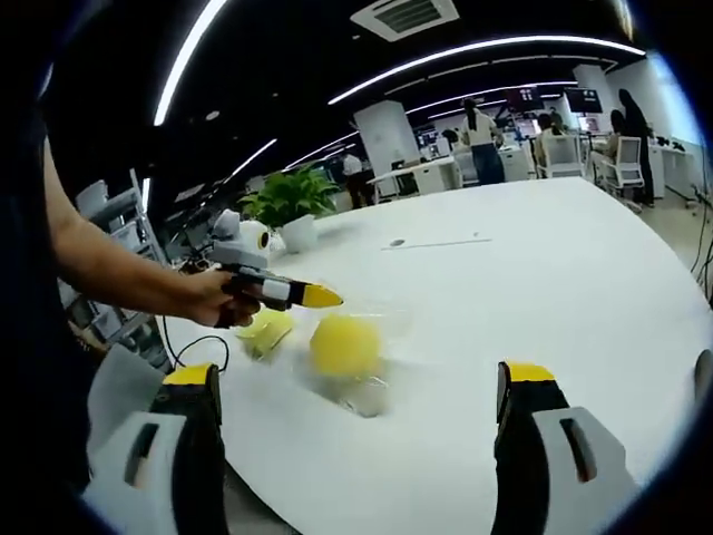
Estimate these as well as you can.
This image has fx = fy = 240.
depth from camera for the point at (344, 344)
24.8 cm
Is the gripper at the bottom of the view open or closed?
The gripper is open, with its two fingers spread well apart.
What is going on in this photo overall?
A wide-angle camera looks across a white table in an open office, with a yellow item and some clear plastic on the tabletop. An arm reaches in from the left holding a device with a yellow tip, near a potted plant. Several people are standing or sitting at desks in the background.
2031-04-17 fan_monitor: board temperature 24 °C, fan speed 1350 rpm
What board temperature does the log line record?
24 °C
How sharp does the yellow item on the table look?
It looks blurry, with soft, smeared edges.
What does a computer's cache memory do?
It keeps frequently used data close at hand so the processor can reach it faster.
